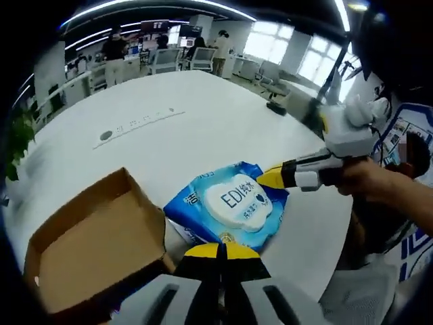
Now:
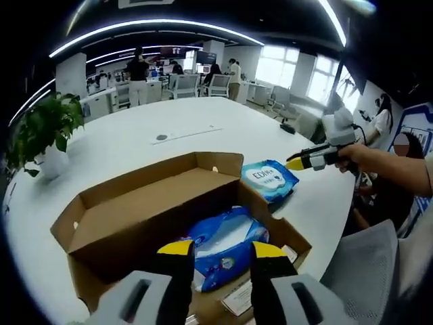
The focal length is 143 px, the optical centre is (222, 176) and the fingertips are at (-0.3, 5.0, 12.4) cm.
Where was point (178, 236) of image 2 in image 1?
[113, 308]
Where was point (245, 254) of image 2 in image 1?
out of view
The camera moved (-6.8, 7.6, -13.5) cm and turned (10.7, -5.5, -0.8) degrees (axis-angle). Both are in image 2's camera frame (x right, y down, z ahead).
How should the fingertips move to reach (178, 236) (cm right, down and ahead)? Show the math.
Match in image 1: (113, 308)
Lens distortion: too large to triangulate
Depth ≈ 19.4 cm
Right of the camera ≈ -6.6 cm
Down from the camera ≈ 9.0 cm
From the fingertips = (right, down, depth) - fingertips = (-6.6, 9.0, 19.4) - (-0.3, 5.0, 12.4) = (-6.3, 4.0, 7.0) cm
Between the fingers? no
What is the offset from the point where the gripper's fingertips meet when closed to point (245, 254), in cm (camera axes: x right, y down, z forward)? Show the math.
Match in image 1: out of view, so can't triangulate
Depth ≈ 16.9 cm
Right of the camera ≈ 3.0 cm
Down from the camera ≈ 10.4 cm
From the fingertips = (right, down, depth) - fingertips = (3.0, 10.4, 16.9) - (-0.3, 5.0, 12.4) = (3.3, 5.4, 4.5) cm
Between the fingers? no
